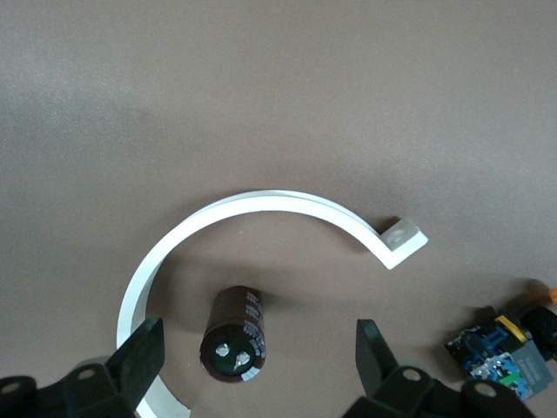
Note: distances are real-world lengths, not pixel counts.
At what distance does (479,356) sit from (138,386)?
0.575 feet

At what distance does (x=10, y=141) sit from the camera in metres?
0.169

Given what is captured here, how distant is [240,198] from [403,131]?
3.70 inches

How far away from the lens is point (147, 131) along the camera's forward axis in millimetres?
172

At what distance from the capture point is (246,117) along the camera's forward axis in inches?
6.84

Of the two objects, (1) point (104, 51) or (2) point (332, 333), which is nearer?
(1) point (104, 51)

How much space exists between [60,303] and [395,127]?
0.679ft

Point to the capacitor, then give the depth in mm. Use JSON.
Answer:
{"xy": [235, 335], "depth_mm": 149}

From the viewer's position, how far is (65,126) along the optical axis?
0.556 feet

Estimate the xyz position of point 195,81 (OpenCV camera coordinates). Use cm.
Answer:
(-4.3, -6.6, 16.9)

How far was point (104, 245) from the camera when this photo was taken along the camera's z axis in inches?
7.14

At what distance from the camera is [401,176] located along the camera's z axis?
18.4cm

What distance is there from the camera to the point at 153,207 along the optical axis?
0.179 meters

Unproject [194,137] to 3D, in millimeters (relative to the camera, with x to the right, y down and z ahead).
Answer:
(-45, -39, 174)

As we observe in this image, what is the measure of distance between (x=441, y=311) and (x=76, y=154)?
0.727 feet

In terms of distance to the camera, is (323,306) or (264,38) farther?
(323,306)

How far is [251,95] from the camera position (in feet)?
0.564
